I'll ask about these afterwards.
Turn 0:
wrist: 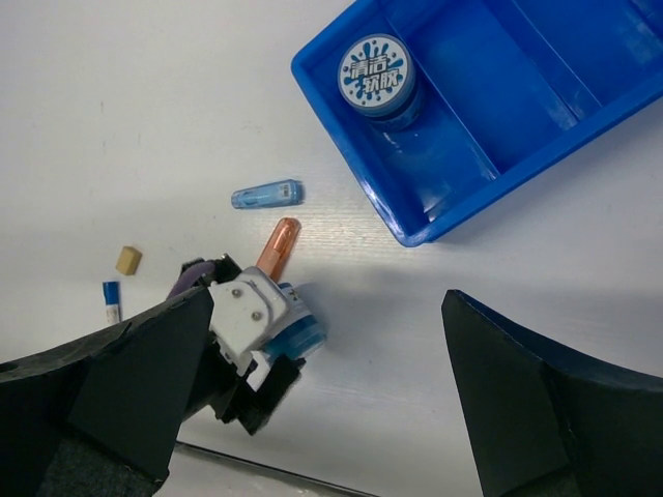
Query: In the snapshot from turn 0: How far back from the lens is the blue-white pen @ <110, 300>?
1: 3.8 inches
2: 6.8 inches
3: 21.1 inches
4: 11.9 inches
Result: 3
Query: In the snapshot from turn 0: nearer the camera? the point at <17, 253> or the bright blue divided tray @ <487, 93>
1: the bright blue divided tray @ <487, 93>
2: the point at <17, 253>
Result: 1
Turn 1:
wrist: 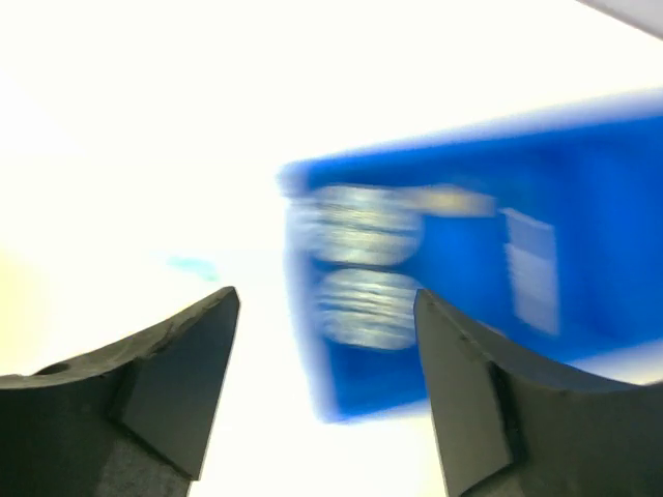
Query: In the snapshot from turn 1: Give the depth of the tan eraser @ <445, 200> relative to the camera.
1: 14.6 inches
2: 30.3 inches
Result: 1
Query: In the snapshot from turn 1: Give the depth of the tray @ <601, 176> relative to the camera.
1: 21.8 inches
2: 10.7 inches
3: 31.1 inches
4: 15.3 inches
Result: 4
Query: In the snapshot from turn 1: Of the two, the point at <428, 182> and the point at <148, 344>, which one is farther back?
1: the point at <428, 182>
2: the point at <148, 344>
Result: 1
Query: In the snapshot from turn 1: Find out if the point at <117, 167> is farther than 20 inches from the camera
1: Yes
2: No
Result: 2
